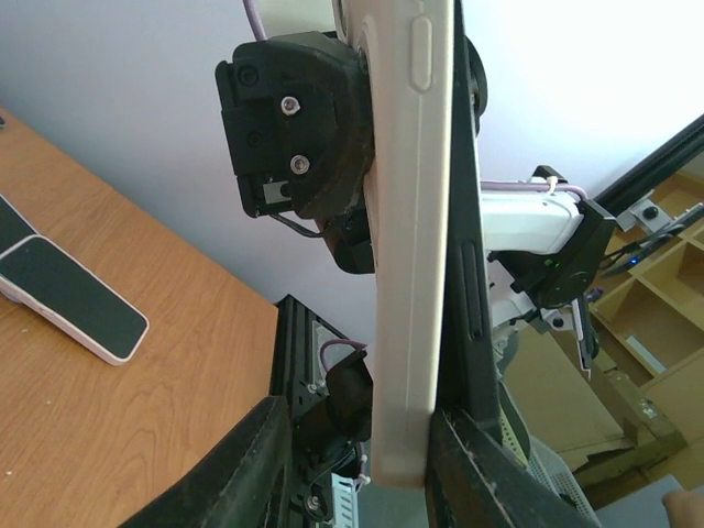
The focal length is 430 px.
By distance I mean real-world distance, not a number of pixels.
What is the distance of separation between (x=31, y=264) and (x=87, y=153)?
1.048ft

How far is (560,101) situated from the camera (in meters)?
0.677

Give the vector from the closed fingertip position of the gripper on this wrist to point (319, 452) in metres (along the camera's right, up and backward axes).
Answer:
(-0.038, -0.202, -0.446)

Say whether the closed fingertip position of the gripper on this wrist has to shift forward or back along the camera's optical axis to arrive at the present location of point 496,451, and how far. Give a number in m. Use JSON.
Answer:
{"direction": "back", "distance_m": 0.029}

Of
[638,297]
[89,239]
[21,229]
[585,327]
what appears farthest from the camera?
[638,297]

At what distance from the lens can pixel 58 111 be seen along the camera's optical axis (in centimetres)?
63.1

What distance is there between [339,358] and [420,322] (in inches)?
29.03

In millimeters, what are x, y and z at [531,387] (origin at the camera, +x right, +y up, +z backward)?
(1438, -960, -3356)

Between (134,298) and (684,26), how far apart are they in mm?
872

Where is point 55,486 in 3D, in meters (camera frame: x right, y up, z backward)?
(-0.225, -0.170, -0.327)

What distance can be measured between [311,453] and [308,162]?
1.550 ft

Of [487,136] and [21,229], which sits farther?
[487,136]

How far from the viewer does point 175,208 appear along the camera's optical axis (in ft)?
2.360

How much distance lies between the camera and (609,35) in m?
0.637

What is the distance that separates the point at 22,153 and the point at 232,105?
1.752ft

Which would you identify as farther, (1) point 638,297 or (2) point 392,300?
(1) point 638,297

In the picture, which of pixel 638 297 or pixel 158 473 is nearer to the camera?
pixel 158 473

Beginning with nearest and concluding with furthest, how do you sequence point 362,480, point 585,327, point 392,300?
point 392,300 → point 362,480 → point 585,327

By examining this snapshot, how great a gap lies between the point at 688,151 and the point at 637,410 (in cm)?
290.1

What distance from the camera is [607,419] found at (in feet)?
9.744

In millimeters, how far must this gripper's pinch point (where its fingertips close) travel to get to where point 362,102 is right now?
74

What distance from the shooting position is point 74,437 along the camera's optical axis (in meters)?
0.361

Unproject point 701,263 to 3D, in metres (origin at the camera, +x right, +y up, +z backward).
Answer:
(2.692, 0.014, -3.247)

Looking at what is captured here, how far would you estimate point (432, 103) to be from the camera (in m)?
0.071

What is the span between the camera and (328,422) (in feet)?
1.737

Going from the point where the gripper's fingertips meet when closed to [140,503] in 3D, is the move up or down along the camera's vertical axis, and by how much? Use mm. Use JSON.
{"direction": "down", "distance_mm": 169}

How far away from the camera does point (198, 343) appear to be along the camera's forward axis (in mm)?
553
